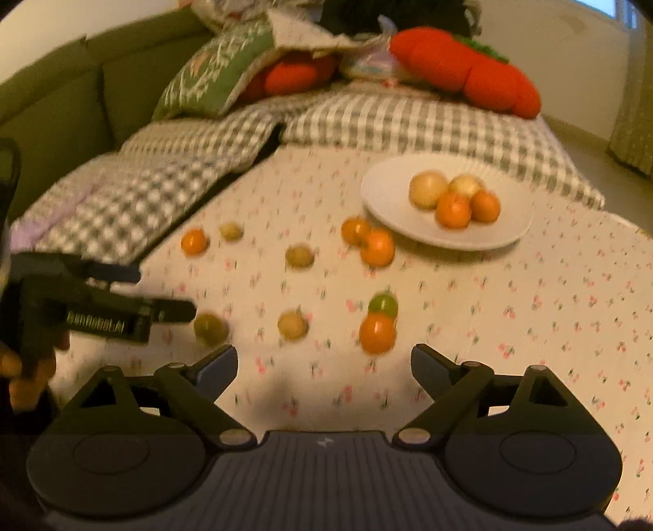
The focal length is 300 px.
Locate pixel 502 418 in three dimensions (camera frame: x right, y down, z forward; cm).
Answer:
(4.1, 3.3, 5.6)

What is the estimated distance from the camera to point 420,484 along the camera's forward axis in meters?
0.042

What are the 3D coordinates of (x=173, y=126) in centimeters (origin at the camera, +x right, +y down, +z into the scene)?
(-38.2, -38.4, 63.4)

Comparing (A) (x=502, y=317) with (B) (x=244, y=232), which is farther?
(B) (x=244, y=232)

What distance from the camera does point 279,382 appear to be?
23.2cm

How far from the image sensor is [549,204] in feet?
1.176

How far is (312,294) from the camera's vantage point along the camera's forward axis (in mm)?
295

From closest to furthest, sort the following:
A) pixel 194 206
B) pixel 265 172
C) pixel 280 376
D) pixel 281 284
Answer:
1. pixel 280 376
2. pixel 281 284
3. pixel 194 206
4. pixel 265 172

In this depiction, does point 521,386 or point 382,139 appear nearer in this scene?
point 521,386

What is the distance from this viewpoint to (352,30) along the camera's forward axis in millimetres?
880

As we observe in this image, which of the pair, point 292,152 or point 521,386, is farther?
point 292,152

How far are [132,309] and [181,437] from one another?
127 millimetres

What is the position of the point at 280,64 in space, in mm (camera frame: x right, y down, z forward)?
(-102, -498, 580)

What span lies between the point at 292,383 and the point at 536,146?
0.515 m

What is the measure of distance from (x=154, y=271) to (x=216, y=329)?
15.9cm

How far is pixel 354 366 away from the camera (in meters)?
0.236

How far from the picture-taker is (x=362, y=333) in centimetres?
23.4

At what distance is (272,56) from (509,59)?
1956 mm

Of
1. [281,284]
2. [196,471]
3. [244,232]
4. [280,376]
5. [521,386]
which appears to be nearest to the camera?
[196,471]

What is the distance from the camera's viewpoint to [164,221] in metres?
0.389

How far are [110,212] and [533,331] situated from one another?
21.36 inches

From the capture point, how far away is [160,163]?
0.450 m

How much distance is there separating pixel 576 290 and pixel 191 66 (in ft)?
2.724
